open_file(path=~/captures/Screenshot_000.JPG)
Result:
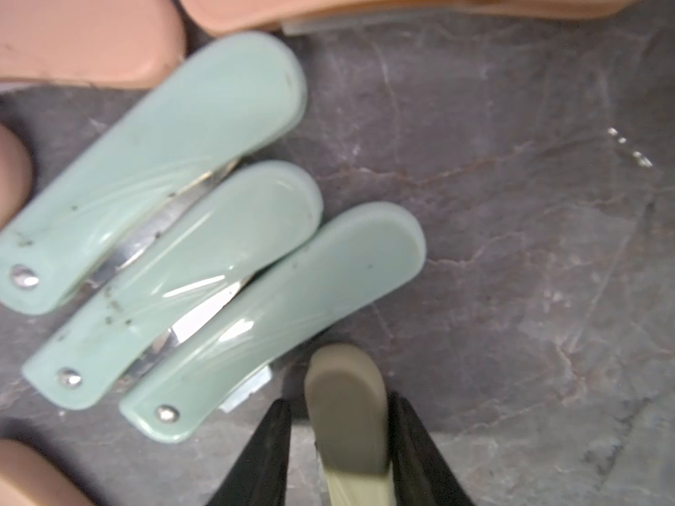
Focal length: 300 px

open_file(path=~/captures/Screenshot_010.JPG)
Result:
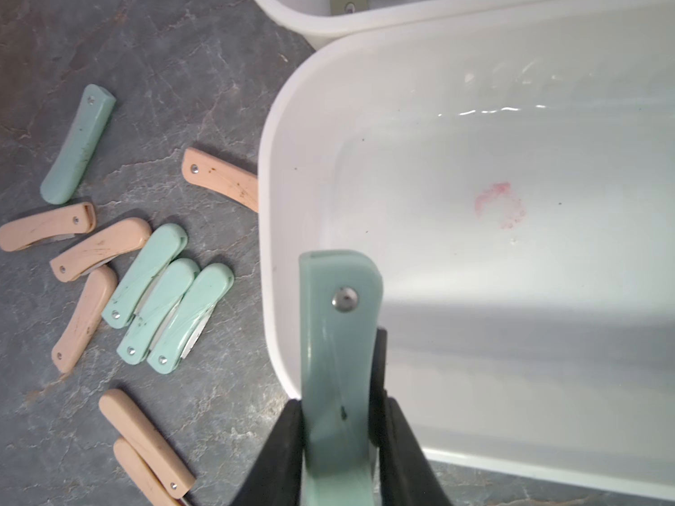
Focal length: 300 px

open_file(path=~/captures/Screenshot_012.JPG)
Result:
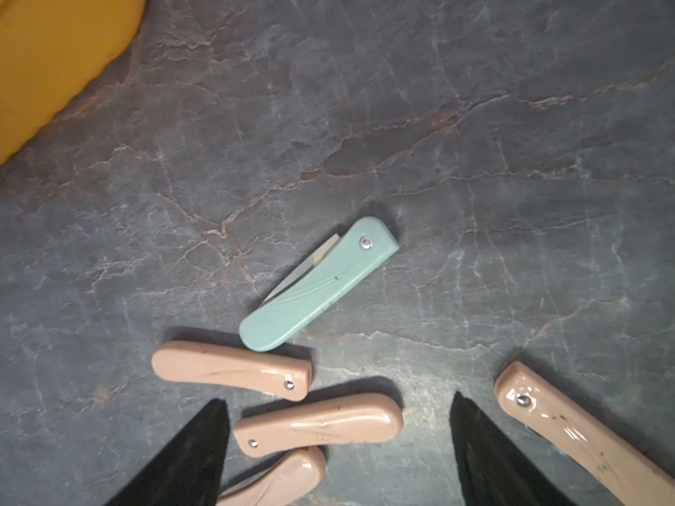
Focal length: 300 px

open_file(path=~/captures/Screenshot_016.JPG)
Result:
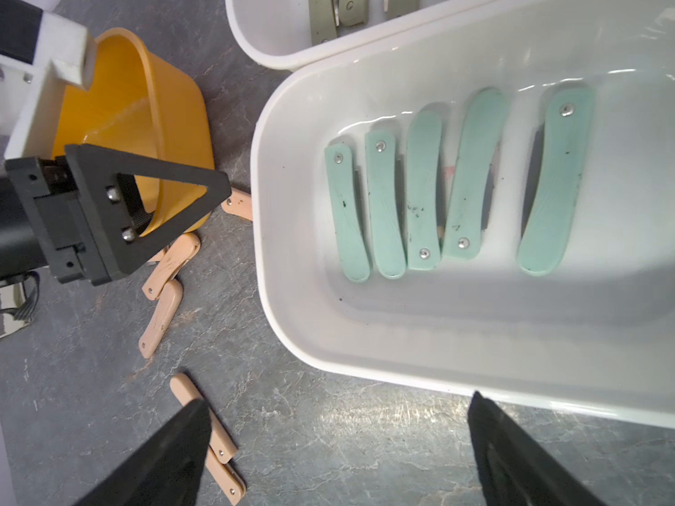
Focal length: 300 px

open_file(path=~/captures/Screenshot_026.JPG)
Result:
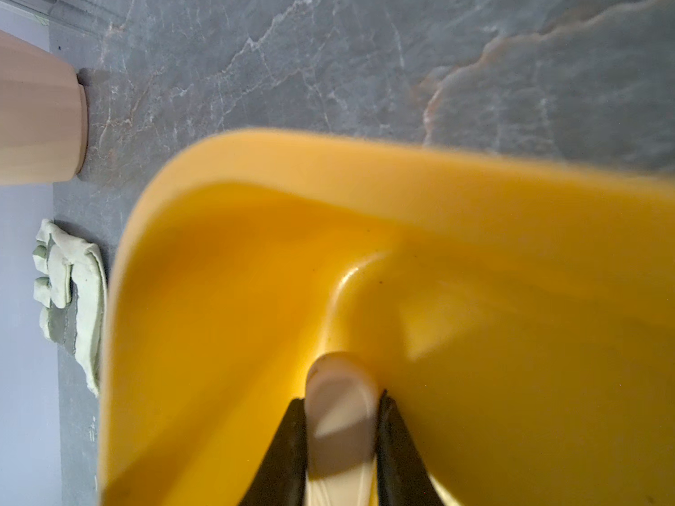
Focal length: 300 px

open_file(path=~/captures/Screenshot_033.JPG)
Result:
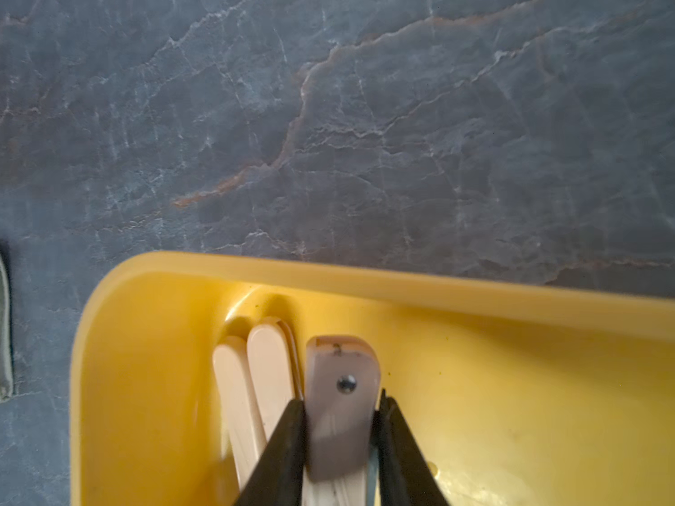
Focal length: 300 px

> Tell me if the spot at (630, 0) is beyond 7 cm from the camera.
Yes
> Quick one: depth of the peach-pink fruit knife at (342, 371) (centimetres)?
Approximately 8 cm.
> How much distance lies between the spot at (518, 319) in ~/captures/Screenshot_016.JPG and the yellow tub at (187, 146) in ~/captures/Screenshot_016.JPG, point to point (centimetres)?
About 27 cm.
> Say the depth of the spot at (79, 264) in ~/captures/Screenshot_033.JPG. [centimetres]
21 cm from the camera.
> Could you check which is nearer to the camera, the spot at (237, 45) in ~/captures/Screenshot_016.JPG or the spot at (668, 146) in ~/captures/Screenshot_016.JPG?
The nearer one is the spot at (668, 146) in ~/captures/Screenshot_016.JPG.
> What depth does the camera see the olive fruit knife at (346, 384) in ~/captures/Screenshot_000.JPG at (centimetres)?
Depth: 8 cm.
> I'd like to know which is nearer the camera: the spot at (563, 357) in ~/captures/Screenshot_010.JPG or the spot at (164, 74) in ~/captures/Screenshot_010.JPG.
The spot at (563, 357) in ~/captures/Screenshot_010.JPG is nearer.
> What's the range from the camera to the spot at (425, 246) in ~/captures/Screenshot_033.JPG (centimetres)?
I'd estimate 12 cm.
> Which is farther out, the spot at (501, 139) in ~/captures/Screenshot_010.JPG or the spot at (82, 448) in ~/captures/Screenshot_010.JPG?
The spot at (82, 448) in ~/captures/Screenshot_010.JPG is further away.
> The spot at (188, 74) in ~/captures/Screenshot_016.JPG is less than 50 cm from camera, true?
Yes
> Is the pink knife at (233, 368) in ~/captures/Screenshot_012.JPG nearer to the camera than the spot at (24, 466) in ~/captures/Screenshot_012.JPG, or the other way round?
The pink knife at (233, 368) in ~/captures/Screenshot_012.JPG is nearer the lens.
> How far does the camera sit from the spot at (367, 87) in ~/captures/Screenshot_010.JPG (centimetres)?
Depth: 16 cm.
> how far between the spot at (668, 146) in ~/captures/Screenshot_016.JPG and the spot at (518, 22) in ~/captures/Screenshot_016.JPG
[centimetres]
~10 cm
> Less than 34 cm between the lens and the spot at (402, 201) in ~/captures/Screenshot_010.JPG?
Yes
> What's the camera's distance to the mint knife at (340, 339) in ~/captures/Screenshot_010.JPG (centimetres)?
Roughly 9 cm.
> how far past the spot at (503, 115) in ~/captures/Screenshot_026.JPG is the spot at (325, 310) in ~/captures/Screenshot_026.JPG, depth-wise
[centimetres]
Close to 3 cm.
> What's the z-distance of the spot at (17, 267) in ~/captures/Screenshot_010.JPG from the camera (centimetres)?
26 cm or so.
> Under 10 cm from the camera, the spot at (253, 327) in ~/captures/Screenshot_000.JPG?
Yes
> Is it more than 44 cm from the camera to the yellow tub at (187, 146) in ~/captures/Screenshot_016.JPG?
No
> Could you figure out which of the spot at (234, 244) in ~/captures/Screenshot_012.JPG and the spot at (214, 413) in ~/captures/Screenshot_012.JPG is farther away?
Looks like the spot at (234, 244) in ~/captures/Screenshot_012.JPG.
